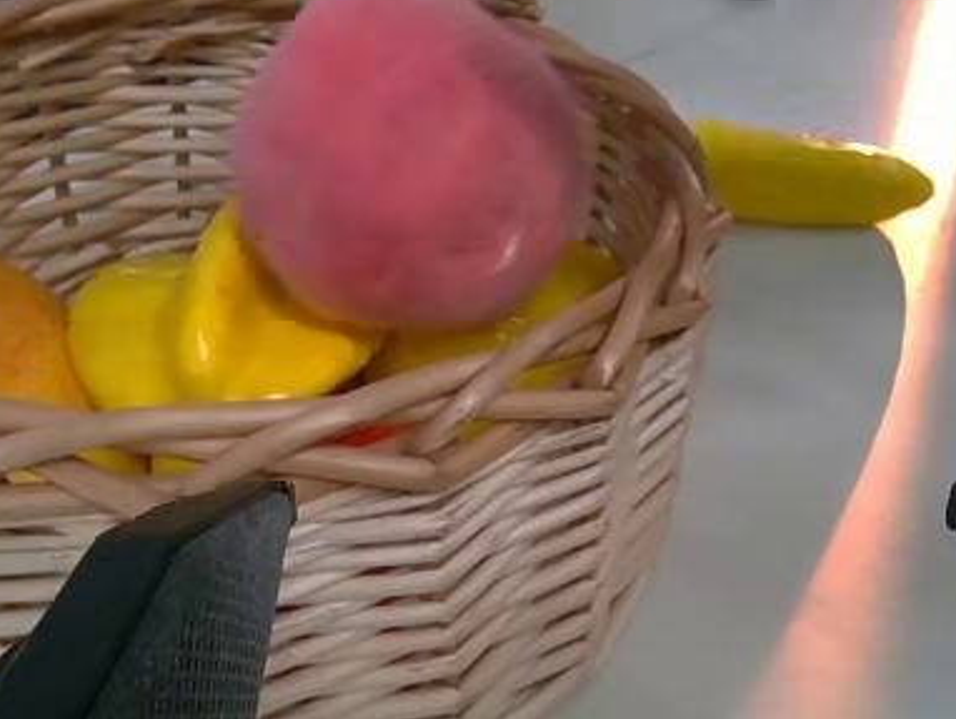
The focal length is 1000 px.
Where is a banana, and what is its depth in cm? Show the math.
Position in the image: (809, 174)
Edge pixels: (804, 225), (818, 136)
Span in the image = sqrt((818 - 804)**2 + (225 - 136)**2) = 90 px
True span ~ 3.5 cm
Depth = focal length * true span / span in the image = 1000 * 3.5 / 90 = 38.9 cm
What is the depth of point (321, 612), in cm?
15.9
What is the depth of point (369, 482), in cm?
14.3
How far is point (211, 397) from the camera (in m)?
0.201
